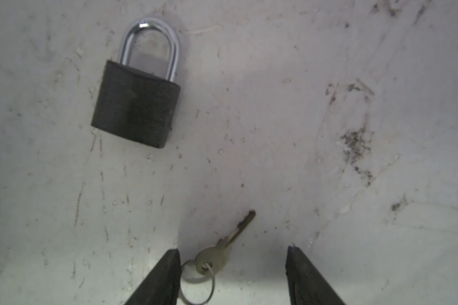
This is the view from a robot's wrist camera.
Q1. If someone pokes the left side of the key at (214, 255) from the camera's perspective, does it slide closer or farther with respect to the padlock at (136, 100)?
A1. farther

Q2. If this image were projected onto a thin screen and watched from in front of the screen, would the padlock appear to the right or left of the key at (214, 255)?
A2. left

